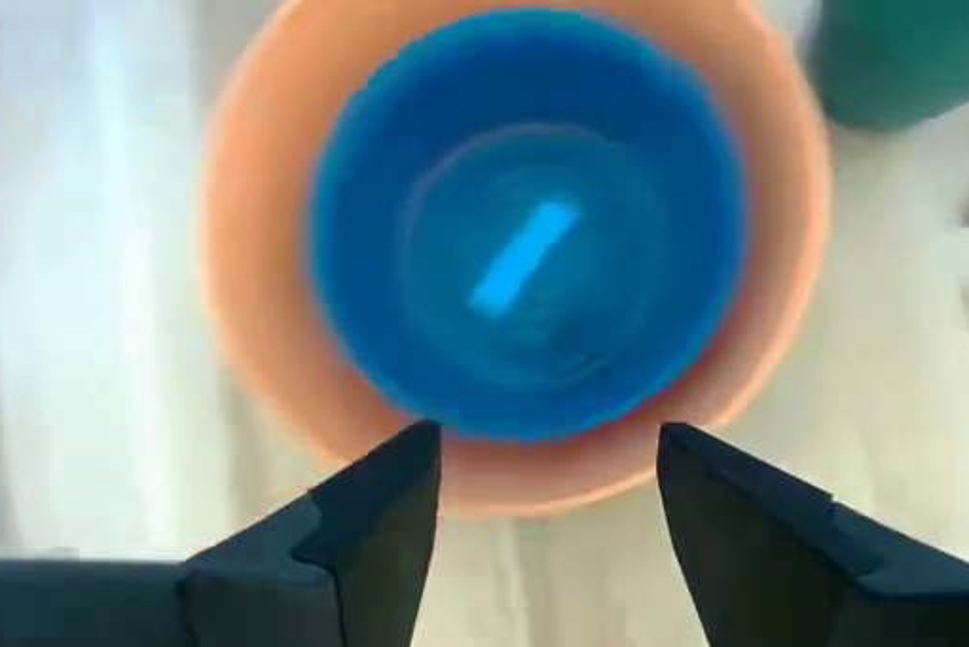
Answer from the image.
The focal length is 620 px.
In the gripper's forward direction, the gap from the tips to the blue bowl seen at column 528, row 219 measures 12 cm.
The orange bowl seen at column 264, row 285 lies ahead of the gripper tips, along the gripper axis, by 9 cm.
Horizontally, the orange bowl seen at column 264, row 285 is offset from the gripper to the left.
